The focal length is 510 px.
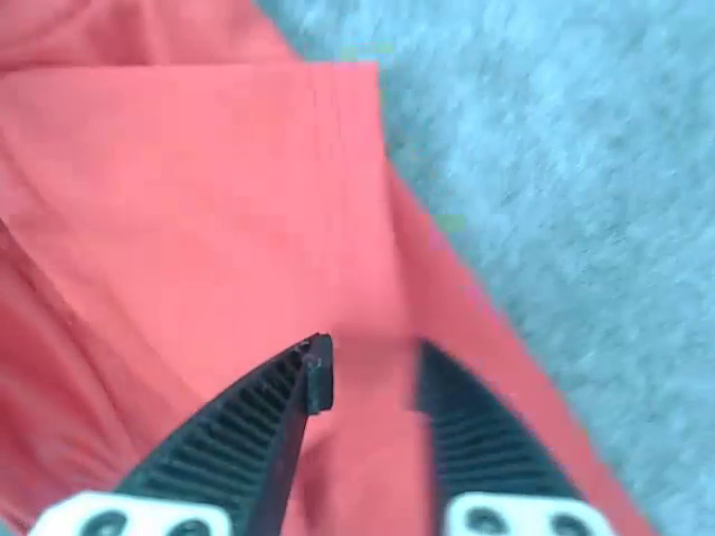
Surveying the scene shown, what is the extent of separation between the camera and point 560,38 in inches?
6.39

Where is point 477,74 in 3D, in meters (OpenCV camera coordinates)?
(0.040, -0.061, 0.164)

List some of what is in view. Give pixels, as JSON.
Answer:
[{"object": "red cloth", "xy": [200, 201]}]

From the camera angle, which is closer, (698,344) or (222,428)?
(222,428)

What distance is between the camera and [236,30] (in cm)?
15.5

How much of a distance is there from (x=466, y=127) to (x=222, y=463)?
0.419ft

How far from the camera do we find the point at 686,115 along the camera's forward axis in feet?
0.550

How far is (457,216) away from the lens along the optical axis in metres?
0.174

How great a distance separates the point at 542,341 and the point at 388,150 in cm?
9.0

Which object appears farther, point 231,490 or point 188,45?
point 188,45

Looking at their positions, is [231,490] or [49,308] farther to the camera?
[49,308]

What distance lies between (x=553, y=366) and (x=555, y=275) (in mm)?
35

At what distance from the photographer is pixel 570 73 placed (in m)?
0.165

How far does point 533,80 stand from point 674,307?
0.098 m

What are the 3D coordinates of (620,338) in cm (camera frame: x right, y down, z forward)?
(9.9, 2.7, 18.8)

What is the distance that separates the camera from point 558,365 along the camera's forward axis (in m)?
0.189

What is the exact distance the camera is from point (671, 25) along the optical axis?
16.3cm

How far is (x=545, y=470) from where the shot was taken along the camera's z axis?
85 mm
